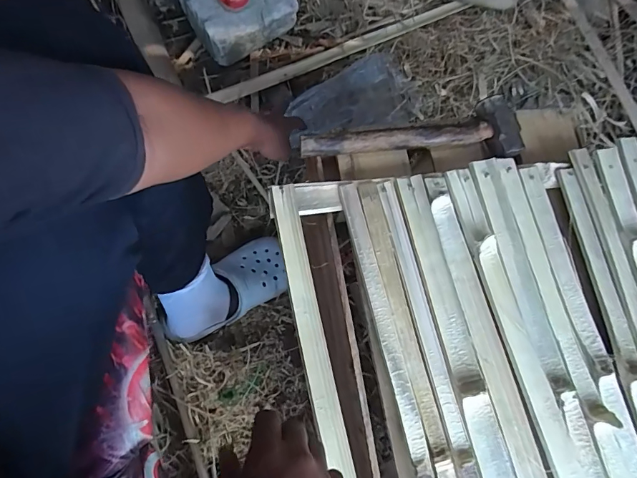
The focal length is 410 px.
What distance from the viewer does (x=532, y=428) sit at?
1.328 ft

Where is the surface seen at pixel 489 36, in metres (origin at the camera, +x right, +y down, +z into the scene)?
(0.384, -0.453, 0.911)

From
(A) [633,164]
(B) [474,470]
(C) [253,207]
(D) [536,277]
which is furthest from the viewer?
(C) [253,207]

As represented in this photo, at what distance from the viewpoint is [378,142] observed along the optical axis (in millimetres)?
483

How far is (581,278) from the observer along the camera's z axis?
463 millimetres

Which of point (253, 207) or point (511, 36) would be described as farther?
point (511, 36)

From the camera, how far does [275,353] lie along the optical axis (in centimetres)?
73.9

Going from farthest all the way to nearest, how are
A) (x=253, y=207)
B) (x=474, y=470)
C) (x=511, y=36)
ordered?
(x=511, y=36), (x=253, y=207), (x=474, y=470)

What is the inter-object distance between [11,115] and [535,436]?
0.498m

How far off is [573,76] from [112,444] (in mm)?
1084

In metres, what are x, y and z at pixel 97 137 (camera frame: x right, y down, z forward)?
(-0.144, -0.066, 0.266)

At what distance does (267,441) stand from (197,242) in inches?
13.88

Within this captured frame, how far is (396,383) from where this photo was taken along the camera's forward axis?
0.402m

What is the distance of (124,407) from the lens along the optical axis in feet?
1.538

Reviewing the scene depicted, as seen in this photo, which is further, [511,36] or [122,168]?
[511,36]

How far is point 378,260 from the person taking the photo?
43.8cm

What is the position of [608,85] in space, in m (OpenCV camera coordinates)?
(0.658, -0.349, 0.924)

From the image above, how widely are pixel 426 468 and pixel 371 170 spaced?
32.5 centimetres

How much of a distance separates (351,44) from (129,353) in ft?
2.454

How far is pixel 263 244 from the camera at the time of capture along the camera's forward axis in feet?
2.484

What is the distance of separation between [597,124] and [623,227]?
508mm

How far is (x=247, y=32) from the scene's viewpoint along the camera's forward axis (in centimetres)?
79.9

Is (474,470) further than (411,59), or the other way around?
(411,59)
